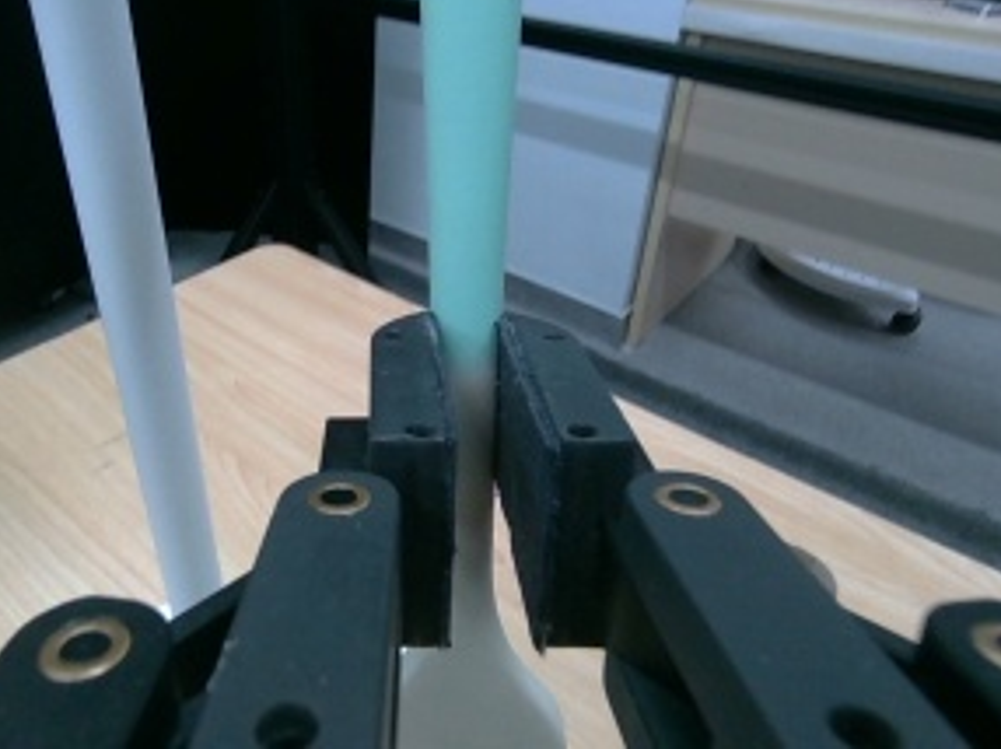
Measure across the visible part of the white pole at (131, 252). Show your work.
Actual size ≈ 1.8 cm
Edges: (87, 262), (166, 246)
Apparent size = √((166 − 87)² + (262 − 246)²) = 81 px
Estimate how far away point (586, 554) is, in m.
0.079
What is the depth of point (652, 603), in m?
0.065
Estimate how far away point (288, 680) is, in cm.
5.1
